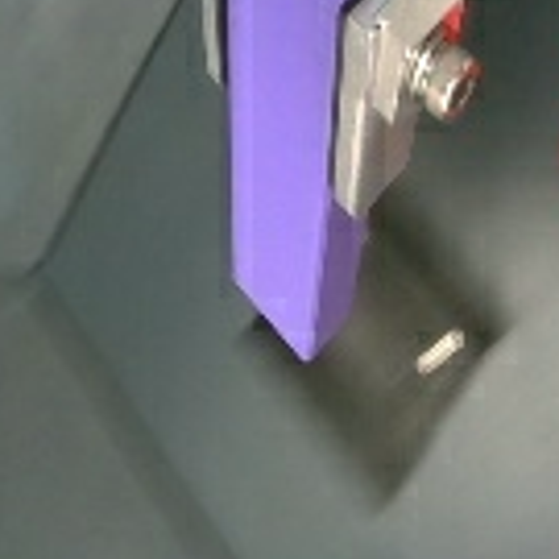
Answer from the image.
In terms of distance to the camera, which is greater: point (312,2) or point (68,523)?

point (68,523)

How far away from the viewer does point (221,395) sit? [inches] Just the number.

18.5

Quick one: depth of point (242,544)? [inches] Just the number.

18.4

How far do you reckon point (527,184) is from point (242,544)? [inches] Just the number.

10.5

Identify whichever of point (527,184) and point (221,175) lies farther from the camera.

point (221,175)

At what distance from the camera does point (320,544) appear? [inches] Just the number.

17.4

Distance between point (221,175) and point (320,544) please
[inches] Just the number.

8.0

